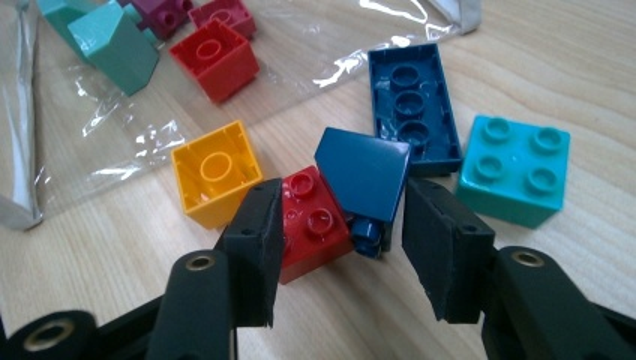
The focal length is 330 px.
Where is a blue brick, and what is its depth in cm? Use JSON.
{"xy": [410, 92], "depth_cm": 13.7}
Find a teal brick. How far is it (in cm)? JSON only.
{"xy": [117, 50], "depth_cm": 16.6}
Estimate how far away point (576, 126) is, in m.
0.134
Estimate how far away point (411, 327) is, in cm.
11.0
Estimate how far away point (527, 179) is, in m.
0.105
